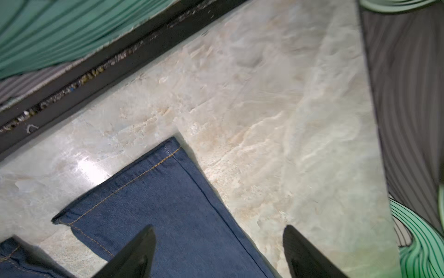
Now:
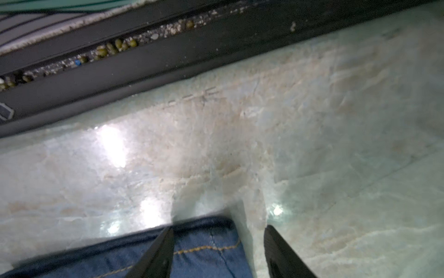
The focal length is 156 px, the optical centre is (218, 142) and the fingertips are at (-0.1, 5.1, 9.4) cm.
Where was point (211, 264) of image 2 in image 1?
[172, 167]
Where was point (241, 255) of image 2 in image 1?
[187, 157]
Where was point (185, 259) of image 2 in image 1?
[157, 170]
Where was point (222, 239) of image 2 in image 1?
[171, 147]
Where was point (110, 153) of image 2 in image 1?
[105, 118]
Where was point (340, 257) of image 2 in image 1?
[244, 146]
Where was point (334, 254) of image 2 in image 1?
[240, 145]
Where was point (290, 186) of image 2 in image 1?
[197, 111]
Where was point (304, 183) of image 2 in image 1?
[203, 107]
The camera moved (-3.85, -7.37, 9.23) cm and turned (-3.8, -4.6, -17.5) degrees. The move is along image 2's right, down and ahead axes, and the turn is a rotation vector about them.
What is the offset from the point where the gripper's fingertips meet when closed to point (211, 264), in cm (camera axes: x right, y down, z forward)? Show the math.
Same point in image 1: (172, 167)
Lens distortion: small
With the camera's turn undone = (172, 167) rotated by (3.8, 4.6, 17.5) degrees = (182, 144)
Shift in y = 144 - 264 = -120 px
Pixels from centre = 144 - 142 = 2 px
Depth = (focal length · move down - pixels from centre · move ahead) / shift = (156 · (-7.37) - 2 · 9.23) / (-120) = (-1149.72 - 18.46) / (-120) = -1168.18 / (-120) = 9.7 cm
Right of the camera ≈ -0.4 cm
Down from the camera ≈ 7.1 cm
Offset = (right, down, depth) - fingertips = (-0.4, 7.1, 9.7) - (-0.1, 5.1, 9.4) = (-0.3, 2.0, 0.3) cm
Between the fingers? no
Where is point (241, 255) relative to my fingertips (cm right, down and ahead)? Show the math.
Same point in image 1: (187, 157)
Lens distortion: small
With the camera's turn undone = (187, 157) rotated by (3.8, 4.6, 17.5) degrees = (198, 139)
Shift in y = 139 - 255 = -116 px
Pixels from centre = 139 - 142 = -3 px
Depth = (focal length · move down - pixels from centre · move ahead) / shift = (156 · (-7.37) - (-3) · 9.23) / (-116) = (-1149.72 - (-27.69)) / (-116) = -1122.03 / (-116) = 9.7 cm
Right of the camera ≈ 1.4 cm
Down from the camera ≈ 6.5 cm
Offset = (right, down, depth) - fingertips = (1.4, 6.5, 9.7) - (-0.1, 5.1, 9.4) = (1.5, 1.4, 0.3) cm
Between the fingers? maybe
